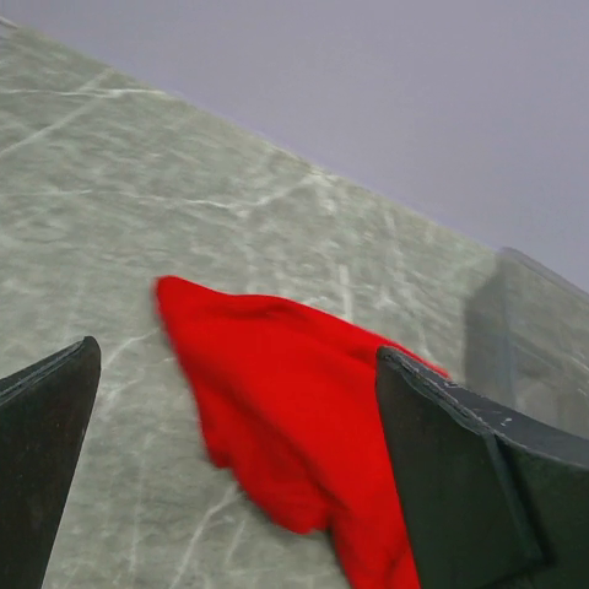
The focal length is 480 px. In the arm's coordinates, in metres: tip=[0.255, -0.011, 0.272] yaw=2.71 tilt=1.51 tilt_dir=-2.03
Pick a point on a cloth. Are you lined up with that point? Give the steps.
Cloth: at (282, 373)
Where the gripper would land if lowered vertically: (89, 514)
Gap right in the image: about 0.119 m
Gap up in the image: about 0.107 m
Image right, in the arm's axes = (cos(yaw), sin(yaw)) = (cos(2.71), sin(2.71)) = (-0.908, 0.418)
Image up, in the arm's axes = (-sin(yaw), cos(yaw)) = (-0.418, -0.908)
Move = gap right * image right + gap up * image up = 0.119 * (-0.908, 0.418) + 0.107 * (-0.418, -0.908) = (-0.153, -0.047) m
Goal = tip + move = (0.255, -0.011) + (-0.153, -0.047) = (0.102, -0.058) m
Length of the move = sqrt((-0.153)^2 + (-0.047)^2) = 0.160 m
Lined up (within 0.02 m)? 0.160 >= 0.02, so no
